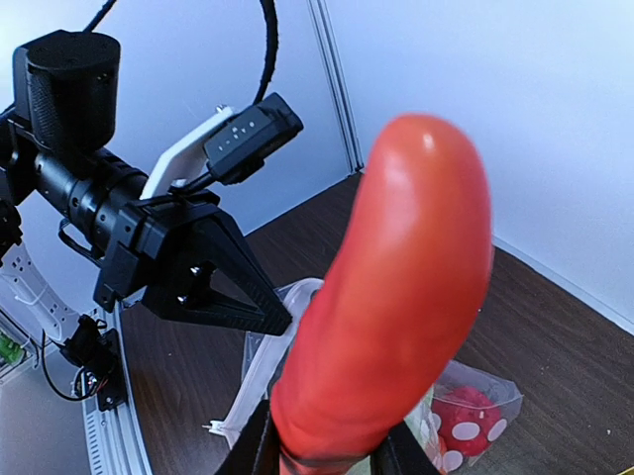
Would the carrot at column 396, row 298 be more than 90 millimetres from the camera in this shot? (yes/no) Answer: no
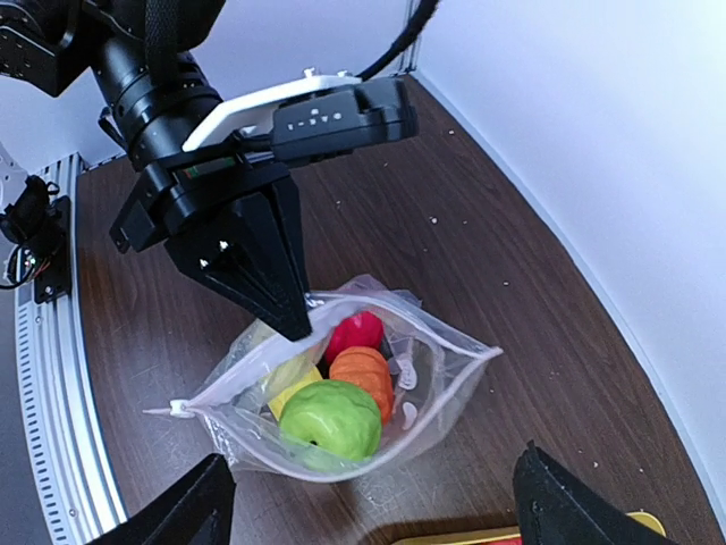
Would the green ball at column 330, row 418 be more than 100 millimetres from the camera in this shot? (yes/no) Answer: yes
